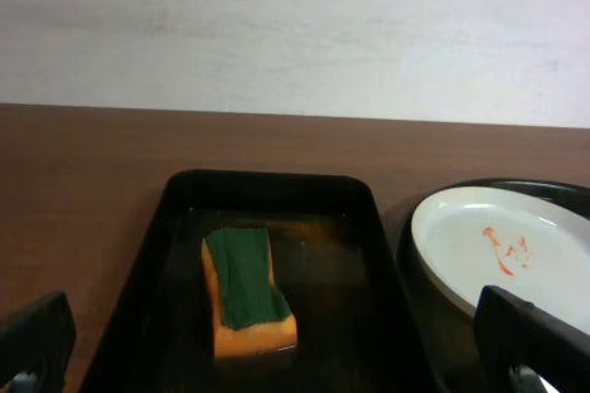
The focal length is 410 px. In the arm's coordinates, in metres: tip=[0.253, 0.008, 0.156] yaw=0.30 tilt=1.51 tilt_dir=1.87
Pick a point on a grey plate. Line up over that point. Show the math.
Grey plate: at (535, 260)
Spot straight below the gripper: below the picture
Offset right in the picture ≈ 0.243 m
Offset up in the picture ≈ 0.210 m
Picture right, in the arm's axes = (cos(yaw), sin(yaw)) = (cos(0.30), sin(0.30)) = (0.955, 0.296)
Picture up, in the arm's axes = (-sin(yaw), cos(yaw)) = (-0.296, 0.955)
Move = offset right * picture right + offset up * picture up = 0.243 * (0.955, 0.296) + 0.210 * (-0.296, 0.955) = (0.170, 0.272) m
Target = tip + move = (0.253, 0.008) + (0.170, 0.272) = (0.423, 0.280) m
Distance to move = sqrt(0.170^2 + 0.272^2) = 0.321 m
Lined up already (within 0.02 m)? 0.321 >= 0.02, so no
